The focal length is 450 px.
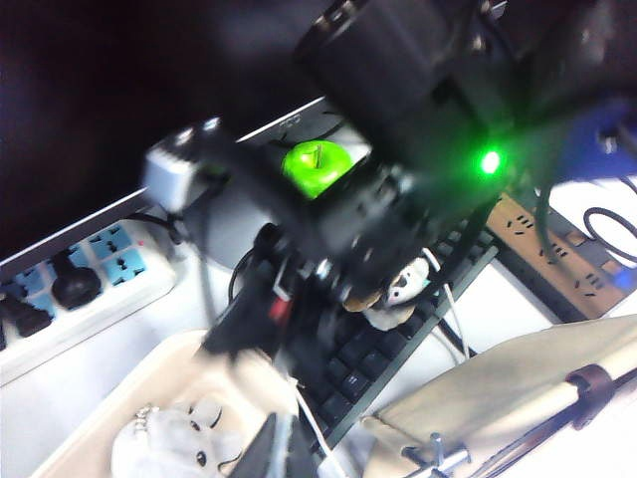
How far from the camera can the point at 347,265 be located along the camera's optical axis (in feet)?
0.716

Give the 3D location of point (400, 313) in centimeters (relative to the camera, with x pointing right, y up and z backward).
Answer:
(5.9, -5.8, -36.0)

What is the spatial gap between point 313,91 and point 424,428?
0.916 ft

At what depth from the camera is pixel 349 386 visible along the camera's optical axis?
35.7 centimetres

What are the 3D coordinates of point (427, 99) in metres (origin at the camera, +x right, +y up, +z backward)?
(0.040, 0.057, -0.182)

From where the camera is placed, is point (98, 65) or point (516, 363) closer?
point (98, 65)

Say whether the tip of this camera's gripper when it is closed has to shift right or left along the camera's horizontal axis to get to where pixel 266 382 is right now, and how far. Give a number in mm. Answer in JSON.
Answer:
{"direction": "left", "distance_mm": 32}

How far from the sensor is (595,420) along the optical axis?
257 millimetres

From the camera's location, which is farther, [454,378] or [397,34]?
[454,378]

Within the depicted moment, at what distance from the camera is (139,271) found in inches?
17.04

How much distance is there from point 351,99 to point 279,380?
19.4 cm

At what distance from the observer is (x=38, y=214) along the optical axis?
29.6cm

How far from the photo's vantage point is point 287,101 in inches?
14.93

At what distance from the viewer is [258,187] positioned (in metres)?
0.214

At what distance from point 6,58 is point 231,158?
134 millimetres

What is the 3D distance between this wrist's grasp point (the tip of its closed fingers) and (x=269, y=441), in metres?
0.010

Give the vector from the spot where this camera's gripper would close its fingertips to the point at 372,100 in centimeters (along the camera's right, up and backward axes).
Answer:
(2.8, 9.5, -9.0)

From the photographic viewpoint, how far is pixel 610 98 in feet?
0.543

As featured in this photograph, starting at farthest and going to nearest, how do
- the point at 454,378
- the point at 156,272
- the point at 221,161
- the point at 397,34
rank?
1. the point at 156,272
2. the point at 454,378
3. the point at 221,161
4. the point at 397,34

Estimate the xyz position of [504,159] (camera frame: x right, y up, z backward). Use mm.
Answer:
(77, 35, -196)

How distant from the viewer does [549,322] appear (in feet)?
1.401

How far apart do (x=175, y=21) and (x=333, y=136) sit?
0.331m

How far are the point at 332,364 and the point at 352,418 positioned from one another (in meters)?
0.044

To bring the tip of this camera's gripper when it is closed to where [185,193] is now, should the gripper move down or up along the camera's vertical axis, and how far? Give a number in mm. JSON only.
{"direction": "up", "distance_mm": 59}

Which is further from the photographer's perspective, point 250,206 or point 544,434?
point 250,206

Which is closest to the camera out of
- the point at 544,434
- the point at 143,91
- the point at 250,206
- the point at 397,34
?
the point at 397,34

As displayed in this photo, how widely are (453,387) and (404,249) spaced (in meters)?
0.155
